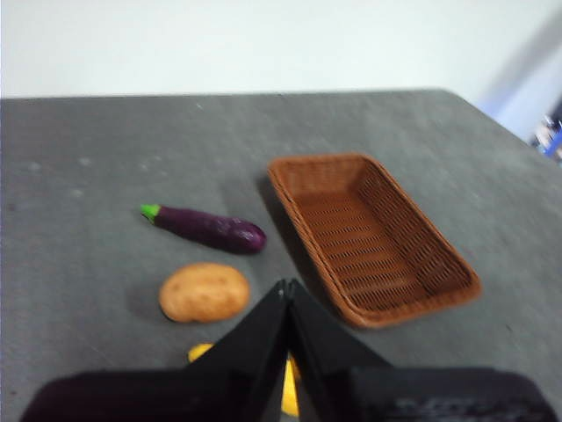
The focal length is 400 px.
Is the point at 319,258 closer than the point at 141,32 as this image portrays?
Yes

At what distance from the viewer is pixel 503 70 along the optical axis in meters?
1.182

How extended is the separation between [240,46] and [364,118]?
1.029 ft

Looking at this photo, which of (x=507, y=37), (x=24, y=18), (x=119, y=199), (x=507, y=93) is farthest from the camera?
(x=507, y=93)

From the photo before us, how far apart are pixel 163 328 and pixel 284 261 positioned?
17.6 cm

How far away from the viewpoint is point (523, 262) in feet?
2.090

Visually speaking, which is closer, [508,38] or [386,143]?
[386,143]

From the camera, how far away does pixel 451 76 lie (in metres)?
1.097

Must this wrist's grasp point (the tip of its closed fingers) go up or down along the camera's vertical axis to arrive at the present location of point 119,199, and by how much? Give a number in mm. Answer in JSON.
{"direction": "up", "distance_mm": 44}

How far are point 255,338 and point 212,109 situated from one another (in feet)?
2.429

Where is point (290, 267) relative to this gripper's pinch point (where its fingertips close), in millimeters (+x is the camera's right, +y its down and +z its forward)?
(3, 47, 392)

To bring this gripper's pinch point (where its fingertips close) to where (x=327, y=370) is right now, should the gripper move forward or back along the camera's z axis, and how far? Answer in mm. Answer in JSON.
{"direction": "back", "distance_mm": 56}

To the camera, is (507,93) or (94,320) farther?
(507,93)

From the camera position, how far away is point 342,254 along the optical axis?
1.813 ft

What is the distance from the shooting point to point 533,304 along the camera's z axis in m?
0.572

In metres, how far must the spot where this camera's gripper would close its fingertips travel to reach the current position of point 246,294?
0.303

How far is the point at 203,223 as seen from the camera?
50.2cm

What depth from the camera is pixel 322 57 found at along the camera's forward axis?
87.6cm

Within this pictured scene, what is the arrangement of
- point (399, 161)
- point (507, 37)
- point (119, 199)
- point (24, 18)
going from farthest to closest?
1. point (507, 37)
2. point (399, 161)
3. point (24, 18)
4. point (119, 199)

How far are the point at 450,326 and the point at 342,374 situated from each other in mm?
504

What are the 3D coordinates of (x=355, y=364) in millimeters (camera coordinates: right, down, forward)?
(13, 30, 79)

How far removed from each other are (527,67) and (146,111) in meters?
1.144

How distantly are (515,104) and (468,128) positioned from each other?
0.528m

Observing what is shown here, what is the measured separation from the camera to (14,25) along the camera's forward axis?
59.1 centimetres

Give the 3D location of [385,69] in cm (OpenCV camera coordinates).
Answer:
(23.7, -34.6, 97.6)

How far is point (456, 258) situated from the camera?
50.9 cm

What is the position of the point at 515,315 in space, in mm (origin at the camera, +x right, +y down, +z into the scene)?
(312, 142, 549)
